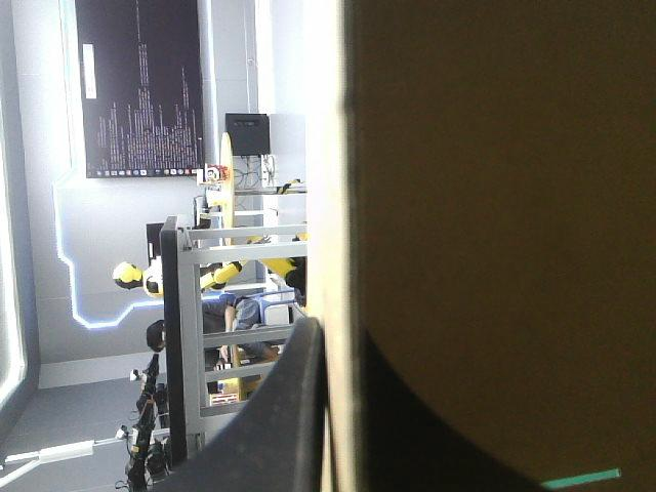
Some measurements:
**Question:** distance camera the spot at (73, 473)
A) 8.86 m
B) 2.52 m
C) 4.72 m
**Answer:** C)

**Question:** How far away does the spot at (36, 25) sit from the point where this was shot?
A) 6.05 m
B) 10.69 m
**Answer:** A)

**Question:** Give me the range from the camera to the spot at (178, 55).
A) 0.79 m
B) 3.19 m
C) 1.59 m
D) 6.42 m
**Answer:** D)

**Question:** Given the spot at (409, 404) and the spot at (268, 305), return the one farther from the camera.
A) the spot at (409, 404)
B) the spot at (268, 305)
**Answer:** B)

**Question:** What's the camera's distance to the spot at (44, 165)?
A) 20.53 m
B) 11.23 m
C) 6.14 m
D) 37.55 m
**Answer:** C)

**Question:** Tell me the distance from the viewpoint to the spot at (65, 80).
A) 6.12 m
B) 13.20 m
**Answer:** A)

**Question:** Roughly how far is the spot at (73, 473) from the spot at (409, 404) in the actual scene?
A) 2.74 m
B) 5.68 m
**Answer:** B)

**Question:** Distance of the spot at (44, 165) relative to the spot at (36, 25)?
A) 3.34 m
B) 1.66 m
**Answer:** B)

